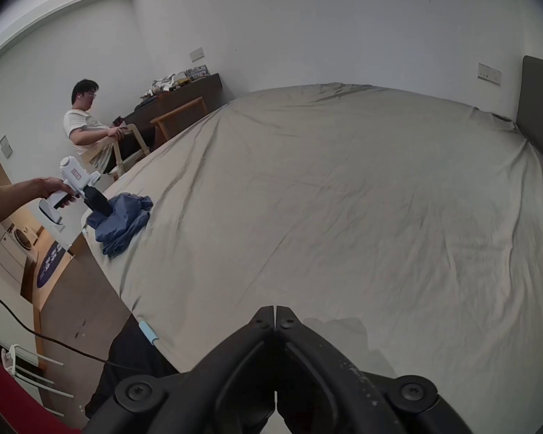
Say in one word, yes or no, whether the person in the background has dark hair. Yes
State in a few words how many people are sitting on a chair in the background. One person
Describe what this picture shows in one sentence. A black gripper points over a large surface covered with a wrinkled beige cloth, while a hand at the left holds a white and dark handheld device by a crumpled blue cloth and a person sits in the background.
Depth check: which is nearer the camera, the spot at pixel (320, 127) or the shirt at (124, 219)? shirt at (124, 219)
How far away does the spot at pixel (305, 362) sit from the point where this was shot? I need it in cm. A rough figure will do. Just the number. 6
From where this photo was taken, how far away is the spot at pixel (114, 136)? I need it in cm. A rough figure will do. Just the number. 106
